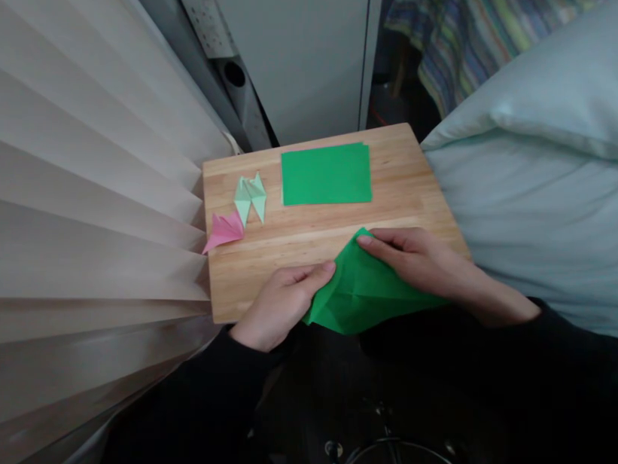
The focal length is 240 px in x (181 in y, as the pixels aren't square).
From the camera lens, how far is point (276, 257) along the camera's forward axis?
38.3 centimetres

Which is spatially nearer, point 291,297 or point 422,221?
point 291,297

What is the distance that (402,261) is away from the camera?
212 millimetres

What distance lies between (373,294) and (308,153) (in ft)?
1.152

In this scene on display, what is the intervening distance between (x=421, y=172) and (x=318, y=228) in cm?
21.2

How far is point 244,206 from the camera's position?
42.6 centimetres

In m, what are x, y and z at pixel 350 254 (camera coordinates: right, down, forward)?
(0.044, 0.033, 0.254)

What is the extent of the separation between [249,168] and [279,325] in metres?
0.390

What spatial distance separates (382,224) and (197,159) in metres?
0.398

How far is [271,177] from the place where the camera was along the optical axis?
44.8 centimetres

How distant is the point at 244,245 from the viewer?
397mm

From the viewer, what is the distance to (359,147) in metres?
0.451

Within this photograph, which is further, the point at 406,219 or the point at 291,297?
the point at 406,219

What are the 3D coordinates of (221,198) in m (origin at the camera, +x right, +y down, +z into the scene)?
(-0.159, -0.079, 0.441)

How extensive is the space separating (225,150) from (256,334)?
23.27 inches

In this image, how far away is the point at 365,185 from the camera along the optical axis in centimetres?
41.6

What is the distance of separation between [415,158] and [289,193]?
0.751ft

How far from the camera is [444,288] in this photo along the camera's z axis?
192mm

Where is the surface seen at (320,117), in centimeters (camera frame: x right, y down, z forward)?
(2.9, -39.6, 67.1)

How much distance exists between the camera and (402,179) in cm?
41.5
